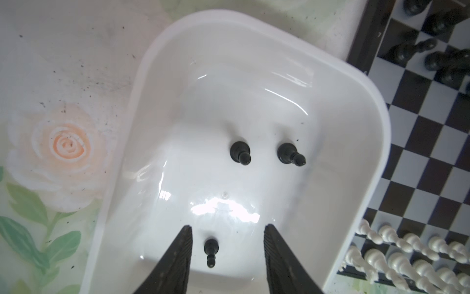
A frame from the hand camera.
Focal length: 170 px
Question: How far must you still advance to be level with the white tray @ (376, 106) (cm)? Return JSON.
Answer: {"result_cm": 4.0}

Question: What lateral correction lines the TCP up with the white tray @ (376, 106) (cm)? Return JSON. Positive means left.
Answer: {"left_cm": -9.5}

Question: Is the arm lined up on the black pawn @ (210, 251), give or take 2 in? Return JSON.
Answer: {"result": false}

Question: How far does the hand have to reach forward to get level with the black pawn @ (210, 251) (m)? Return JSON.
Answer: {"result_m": 0.042}

